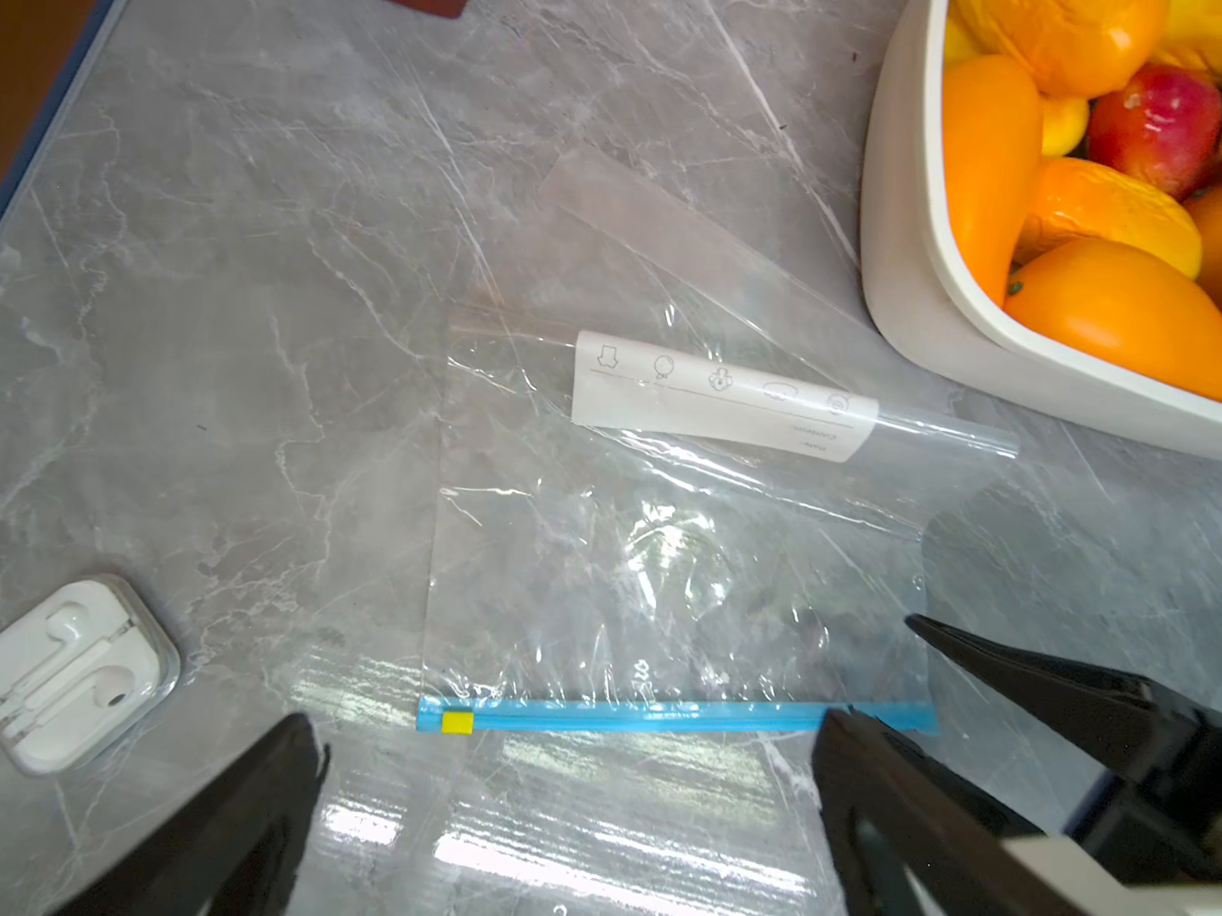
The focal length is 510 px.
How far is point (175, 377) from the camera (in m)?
0.249
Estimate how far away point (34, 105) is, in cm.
26.2
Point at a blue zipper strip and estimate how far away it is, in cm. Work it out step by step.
Location: (495, 713)
Edge pixels: (417, 714), (935, 716)
Size in pixels = sqrt((935 - 417)^2 + (716 - 714)^2) = 518 px
Real size: about 26.6 cm
Depth = focal length * real size / size in pixels = 510 * 26.6 / 518 = 26.2 cm
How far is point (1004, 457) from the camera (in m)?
0.292
